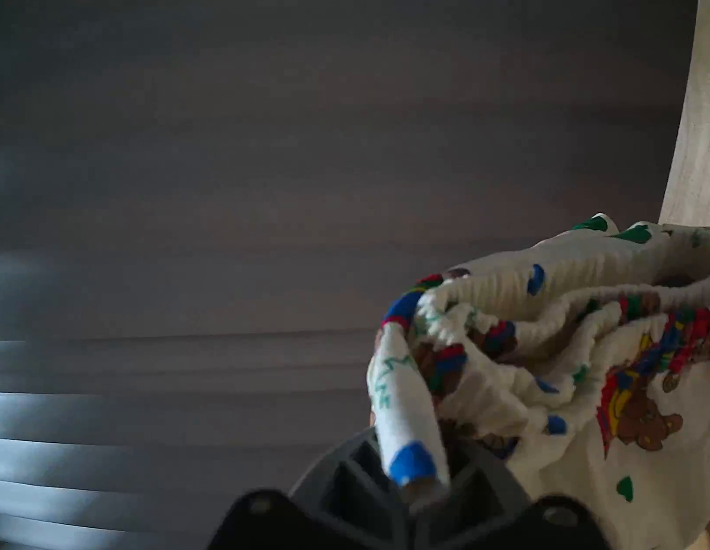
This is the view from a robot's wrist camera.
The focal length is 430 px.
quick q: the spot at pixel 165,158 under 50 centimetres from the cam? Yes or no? no
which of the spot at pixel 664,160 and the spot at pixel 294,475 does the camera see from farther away The spot at pixel 294,475 sits farther back.
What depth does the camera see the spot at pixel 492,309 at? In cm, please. The depth is 13.5 centimetres.
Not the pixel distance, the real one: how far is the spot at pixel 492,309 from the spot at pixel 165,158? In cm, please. approx 79.0 centimetres
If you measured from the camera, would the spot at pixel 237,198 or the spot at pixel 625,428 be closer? It looks like the spot at pixel 625,428 is nearer.
